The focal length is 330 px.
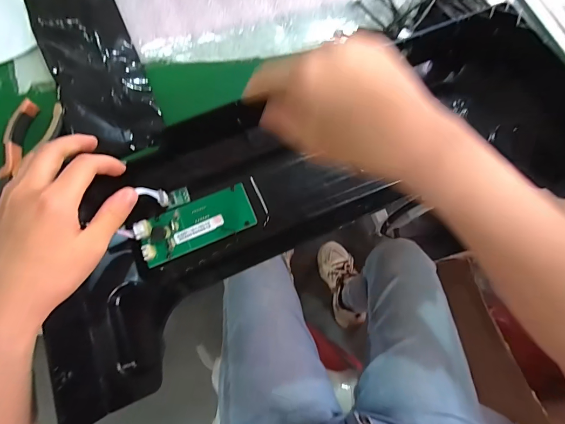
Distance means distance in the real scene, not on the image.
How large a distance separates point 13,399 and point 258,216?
0.218 meters

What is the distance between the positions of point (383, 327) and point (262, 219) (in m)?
0.351

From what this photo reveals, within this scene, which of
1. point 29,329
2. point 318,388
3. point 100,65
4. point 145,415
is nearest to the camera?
point 29,329

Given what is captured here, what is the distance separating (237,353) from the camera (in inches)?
20.30

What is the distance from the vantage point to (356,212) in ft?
0.990

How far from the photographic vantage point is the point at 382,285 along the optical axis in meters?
0.592

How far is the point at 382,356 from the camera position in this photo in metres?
0.531

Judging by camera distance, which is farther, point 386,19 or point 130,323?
point 386,19

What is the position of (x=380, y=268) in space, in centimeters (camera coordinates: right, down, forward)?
(18.4, 10.5, 61.6)

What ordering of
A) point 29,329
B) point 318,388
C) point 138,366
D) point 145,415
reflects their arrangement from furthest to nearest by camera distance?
point 145,415
point 318,388
point 138,366
point 29,329

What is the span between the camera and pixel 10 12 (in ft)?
1.273

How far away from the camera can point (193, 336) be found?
1.099 meters

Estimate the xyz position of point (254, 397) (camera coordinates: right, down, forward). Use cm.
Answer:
(-3.8, 25.8, 47.7)

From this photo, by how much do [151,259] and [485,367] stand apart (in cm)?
88.4

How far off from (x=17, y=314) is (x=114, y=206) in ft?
0.307

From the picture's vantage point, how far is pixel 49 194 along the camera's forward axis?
0.230 m

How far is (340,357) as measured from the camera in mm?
907

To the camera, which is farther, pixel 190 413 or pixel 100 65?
pixel 190 413

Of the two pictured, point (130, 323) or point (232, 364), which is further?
point (232, 364)

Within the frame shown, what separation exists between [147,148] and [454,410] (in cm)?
52.6

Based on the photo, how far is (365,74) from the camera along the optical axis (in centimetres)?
18.1

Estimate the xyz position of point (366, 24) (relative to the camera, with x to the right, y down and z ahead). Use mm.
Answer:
(108, -240, 404)

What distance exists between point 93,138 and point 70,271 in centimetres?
12.6
